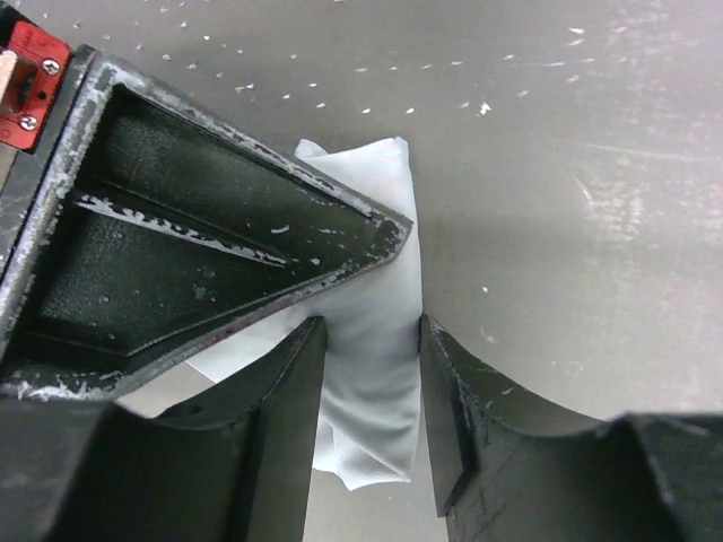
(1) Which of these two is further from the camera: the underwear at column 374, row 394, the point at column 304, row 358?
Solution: The underwear at column 374, row 394.
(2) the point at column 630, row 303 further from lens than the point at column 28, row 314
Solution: Yes.
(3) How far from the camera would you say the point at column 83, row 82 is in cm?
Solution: About 7.2cm.
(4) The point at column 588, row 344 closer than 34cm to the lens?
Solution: Yes.
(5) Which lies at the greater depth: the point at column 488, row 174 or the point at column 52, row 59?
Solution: The point at column 488, row 174.
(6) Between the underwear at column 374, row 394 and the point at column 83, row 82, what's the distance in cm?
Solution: About 12.0cm.
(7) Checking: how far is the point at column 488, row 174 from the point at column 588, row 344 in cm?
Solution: About 6.1cm.
